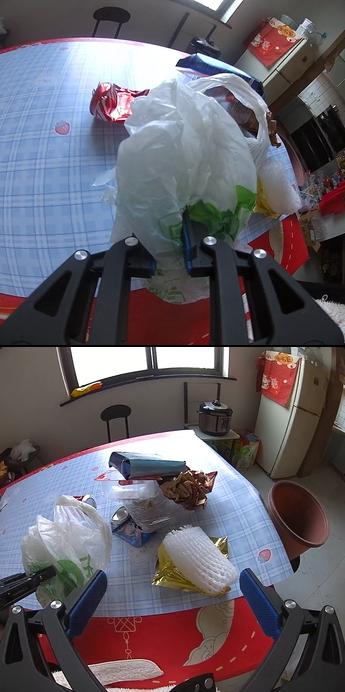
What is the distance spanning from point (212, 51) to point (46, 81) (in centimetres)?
121.4

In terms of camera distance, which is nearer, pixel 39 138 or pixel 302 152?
pixel 39 138

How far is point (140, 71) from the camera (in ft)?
1.097

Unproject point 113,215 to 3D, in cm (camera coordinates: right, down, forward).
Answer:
(-7.0, 5.2, 18.0)

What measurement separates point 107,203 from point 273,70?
1740 mm

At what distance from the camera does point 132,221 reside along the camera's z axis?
0.075 m

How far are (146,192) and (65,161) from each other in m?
0.168

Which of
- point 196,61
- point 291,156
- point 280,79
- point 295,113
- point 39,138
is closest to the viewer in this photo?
point 39,138

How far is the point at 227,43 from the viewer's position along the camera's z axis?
1.279m

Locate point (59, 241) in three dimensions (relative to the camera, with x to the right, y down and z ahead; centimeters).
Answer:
(-12.5, 7.8, 13.9)

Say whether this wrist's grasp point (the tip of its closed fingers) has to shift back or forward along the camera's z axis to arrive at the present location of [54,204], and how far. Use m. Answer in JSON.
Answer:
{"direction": "forward", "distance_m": 0.022}

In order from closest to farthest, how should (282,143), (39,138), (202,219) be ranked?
(202,219) → (39,138) → (282,143)

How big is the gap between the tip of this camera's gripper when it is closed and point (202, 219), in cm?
4.0

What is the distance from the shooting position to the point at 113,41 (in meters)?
0.374

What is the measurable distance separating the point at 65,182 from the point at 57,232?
63 millimetres

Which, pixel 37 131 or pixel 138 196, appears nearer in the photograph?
pixel 138 196

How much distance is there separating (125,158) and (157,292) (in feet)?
0.291

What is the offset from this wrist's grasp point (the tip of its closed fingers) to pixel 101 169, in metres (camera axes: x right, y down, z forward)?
(-0.089, -0.038, 0.068)

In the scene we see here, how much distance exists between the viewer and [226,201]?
0.325ft

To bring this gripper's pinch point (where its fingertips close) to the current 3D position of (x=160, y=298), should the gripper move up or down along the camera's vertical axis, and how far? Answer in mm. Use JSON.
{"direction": "down", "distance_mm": 120}

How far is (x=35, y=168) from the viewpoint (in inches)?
6.17

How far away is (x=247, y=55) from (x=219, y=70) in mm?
1693

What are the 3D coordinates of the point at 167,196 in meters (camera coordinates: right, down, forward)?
(-0.002, 0.011, 0.076)

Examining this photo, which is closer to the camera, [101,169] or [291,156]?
[101,169]

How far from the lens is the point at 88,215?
0.167 metres

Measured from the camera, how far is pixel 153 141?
73 millimetres

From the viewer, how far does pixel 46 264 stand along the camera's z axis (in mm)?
118
